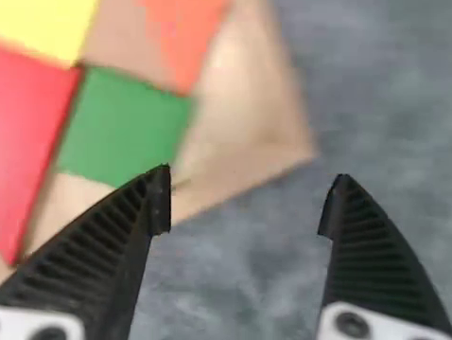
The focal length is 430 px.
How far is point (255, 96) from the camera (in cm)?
14.8
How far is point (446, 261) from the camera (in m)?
0.171
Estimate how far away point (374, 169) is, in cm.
16.1
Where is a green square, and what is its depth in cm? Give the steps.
Location: (120, 132)
Opposite edges: (70, 116), (175, 152)
Span in the image = √((175 − 70)² + (152 − 116)²) = 111 px
Real span ≈ 3.7 cm
Distance = focal length × real span ÷ span in the image = 430 × 3.7 ÷ 111 = 14.3 cm
